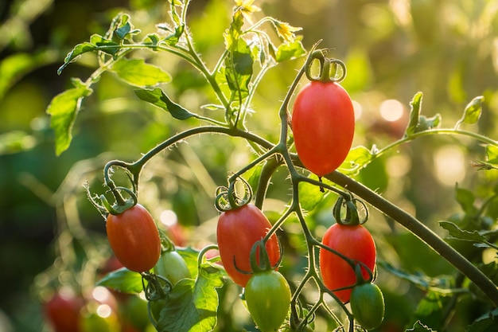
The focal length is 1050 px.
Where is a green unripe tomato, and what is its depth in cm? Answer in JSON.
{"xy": [367, 305], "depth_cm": 44.8}
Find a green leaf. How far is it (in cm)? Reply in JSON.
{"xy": [66, 114], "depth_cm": 56.2}
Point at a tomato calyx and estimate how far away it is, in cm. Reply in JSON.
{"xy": [260, 259], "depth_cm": 45.0}
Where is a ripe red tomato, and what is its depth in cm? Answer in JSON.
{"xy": [323, 126], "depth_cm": 44.8}
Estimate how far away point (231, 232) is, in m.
0.463
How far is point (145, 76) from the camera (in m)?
0.546
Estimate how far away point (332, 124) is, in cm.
44.9
